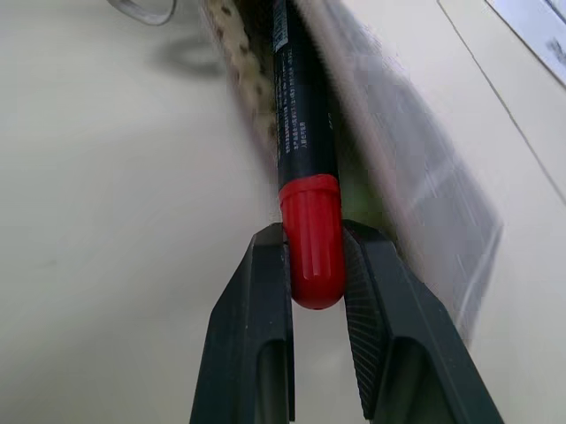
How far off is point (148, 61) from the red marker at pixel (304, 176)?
0.111 m
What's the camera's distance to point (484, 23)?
0.304 m
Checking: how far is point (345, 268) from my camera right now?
0.088 m
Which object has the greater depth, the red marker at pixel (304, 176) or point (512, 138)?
Point (512, 138)
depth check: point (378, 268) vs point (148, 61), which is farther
Point (148, 61)
